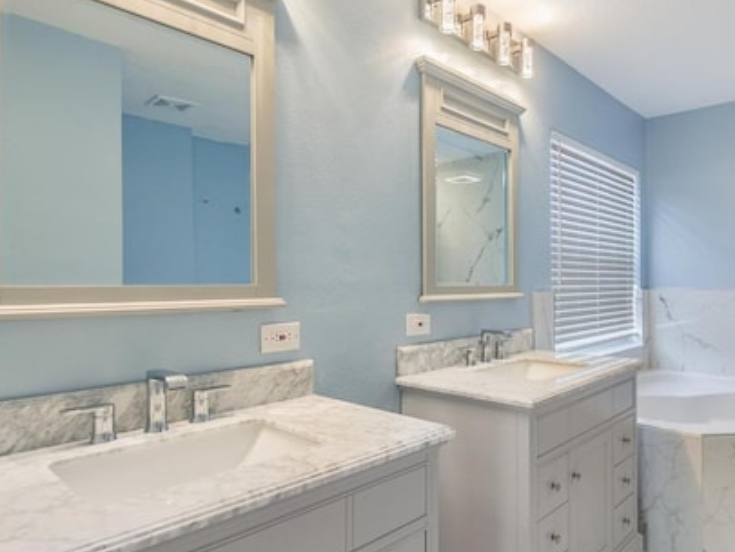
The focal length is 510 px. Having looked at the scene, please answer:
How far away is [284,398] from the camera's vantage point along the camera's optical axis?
4.97 feet

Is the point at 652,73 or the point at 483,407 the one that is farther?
the point at 652,73

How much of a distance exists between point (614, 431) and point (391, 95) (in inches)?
60.2

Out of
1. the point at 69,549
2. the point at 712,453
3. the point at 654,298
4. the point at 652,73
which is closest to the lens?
the point at 69,549

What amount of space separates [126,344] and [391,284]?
835 mm

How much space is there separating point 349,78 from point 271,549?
4.57 feet

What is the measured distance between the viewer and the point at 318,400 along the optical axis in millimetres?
1503

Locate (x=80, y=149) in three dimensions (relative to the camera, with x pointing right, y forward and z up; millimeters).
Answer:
(-610, 1246, 273)

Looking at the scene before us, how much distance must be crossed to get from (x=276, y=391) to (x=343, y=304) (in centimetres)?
35

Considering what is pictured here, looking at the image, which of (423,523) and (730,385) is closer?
(423,523)

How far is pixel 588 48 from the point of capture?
2.53 metres

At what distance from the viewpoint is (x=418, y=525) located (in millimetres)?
1121

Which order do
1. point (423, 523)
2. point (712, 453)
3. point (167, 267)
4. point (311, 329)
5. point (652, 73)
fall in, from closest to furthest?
point (423, 523), point (167, 267), point (311, 329), point (712, 453), point (652, 73)

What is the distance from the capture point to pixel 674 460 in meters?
2.09

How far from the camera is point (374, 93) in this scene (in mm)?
1793

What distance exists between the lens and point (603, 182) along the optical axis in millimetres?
3128

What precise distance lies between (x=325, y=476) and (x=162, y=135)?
0.93 metres

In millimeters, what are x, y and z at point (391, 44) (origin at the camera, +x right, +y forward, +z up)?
(96, 1848, 820)

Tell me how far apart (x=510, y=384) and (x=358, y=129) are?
99cm

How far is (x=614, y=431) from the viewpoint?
1862 mm

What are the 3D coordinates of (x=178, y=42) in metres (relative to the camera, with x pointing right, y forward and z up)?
(-0.46, 1.40, 0.59)

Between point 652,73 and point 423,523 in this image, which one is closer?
point 423,523

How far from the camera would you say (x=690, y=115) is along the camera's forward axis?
3.33 metres
